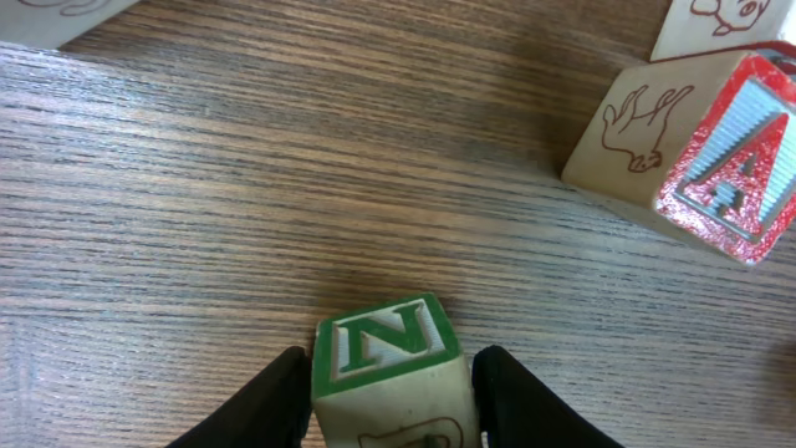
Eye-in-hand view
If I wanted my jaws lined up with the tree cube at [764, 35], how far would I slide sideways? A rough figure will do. Right: 6 centimeters.
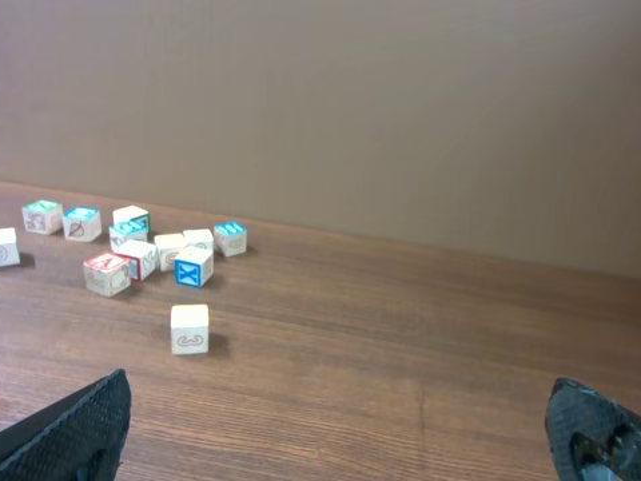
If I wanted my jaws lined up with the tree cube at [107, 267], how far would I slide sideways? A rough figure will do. Left: 23 centimeters.
